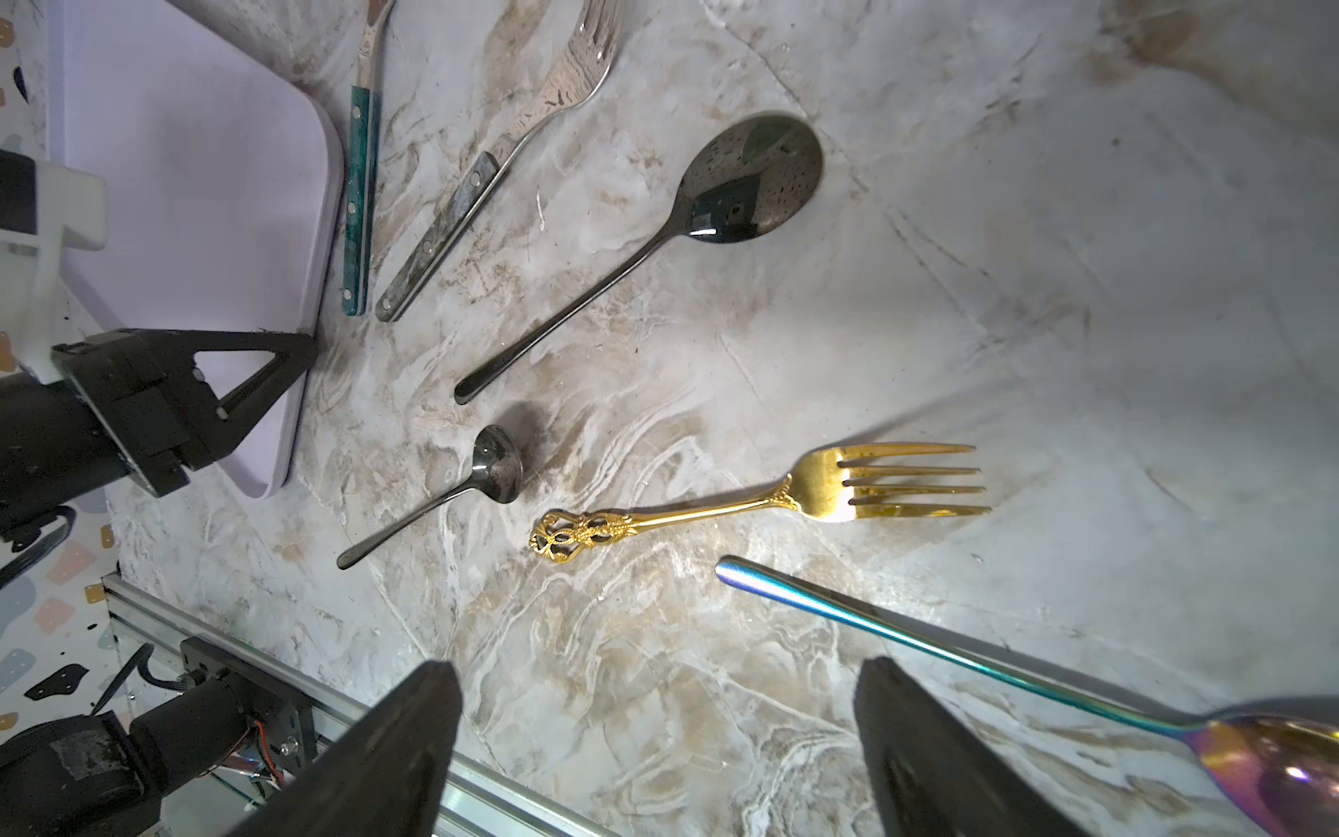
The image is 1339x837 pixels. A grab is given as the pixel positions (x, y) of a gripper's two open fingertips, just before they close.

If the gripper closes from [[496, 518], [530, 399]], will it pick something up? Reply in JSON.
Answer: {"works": true}

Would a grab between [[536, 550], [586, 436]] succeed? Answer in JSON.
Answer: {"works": false, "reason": "misses"}

